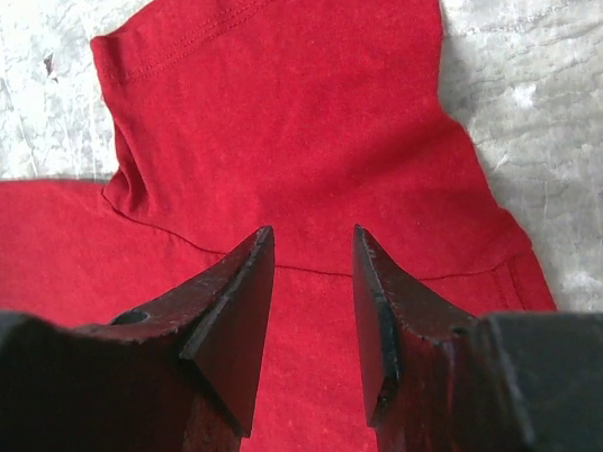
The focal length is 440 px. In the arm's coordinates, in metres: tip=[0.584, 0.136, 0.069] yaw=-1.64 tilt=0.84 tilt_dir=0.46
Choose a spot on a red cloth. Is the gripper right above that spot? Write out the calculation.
Red cloth: at (269, 91)
Where the gripper would land: (368, 208)
Gap right in the picture ≈ -0.049 m
Gap up in the picture ≈ 0.050 m
Picture right, in the arm's axes = (cos(yaw), sin(yaw)) = (cos(-1.64), sin(-1.64)) = (-0.069, -0.998)
Picture up, in the arm's axes = (-sin(yaw), cos(yaw)) = (0.998, -0.069)
Move = gap right × picture right + gap up × picture up = -0.049 × (-0.069, -0.998) + 0.050 × (0.998, -0.069) = (0.053, 0.045) m
Goal = tip + move = (0.584, 0.136) + (0.053, 0.045) = (0.637, 0.181) m
Length of the move = √(0.053² + 0.045²) = 0.070 m
Lined up (within 0.02 m)? 0.070 ≥ 0.02, so no
